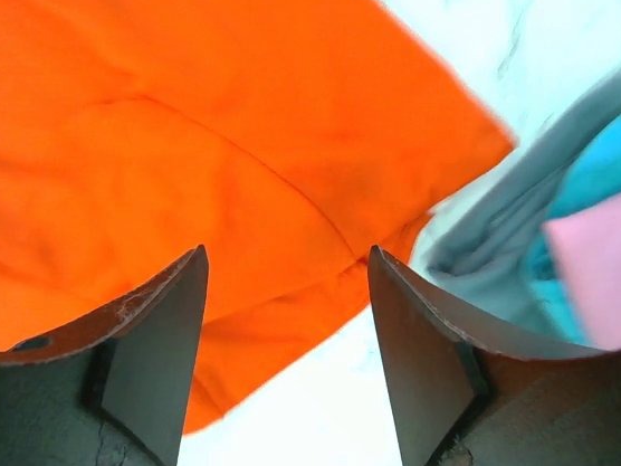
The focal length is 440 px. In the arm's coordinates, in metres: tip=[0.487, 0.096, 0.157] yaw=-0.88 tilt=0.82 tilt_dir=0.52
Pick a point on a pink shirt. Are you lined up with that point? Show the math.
Pink shirt: pixel (608, 268)
Going straight down, the gripper lands at: (247, 220)
Error right in the picture ≈ 0.193 m
Error up in the picture ≈ -0.022 m
Picture right, in the arm's axes = (cos(yaw), sin(yaw)) = (cos(-0.88), sin(-0.88)) = (0.637, -0.771)
Picture up, in the arm's axes = (-sin(yaw), cos(yaw)) = (0.771, 0.637)
Move = error right × picture right + error up × picture up = 0.193 × (0.637, -0.771) + (-0.022) × (0.771, 0.637) = (0.106, -0.163) m
Target = tip + move = (0.487, 0.096) + (0.106, -0.163) = (0.593, -0.067) m
Length of the move = √(0.106² + (-0.163)²) = 0.194 m
Lined up (within 0.02 m)? 0.194 ≥ 0.02, so no
